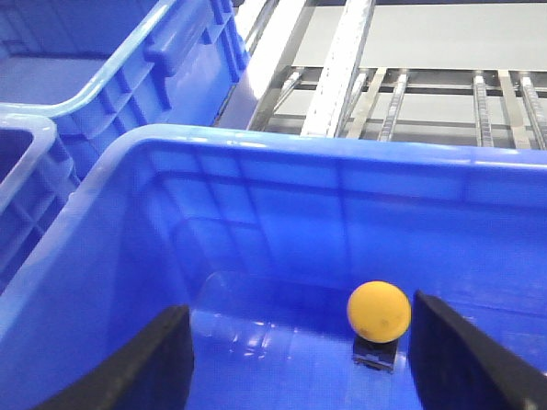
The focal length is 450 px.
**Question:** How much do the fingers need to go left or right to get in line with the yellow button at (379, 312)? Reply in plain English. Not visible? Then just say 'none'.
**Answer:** 5.1 centimetres to the right or so.

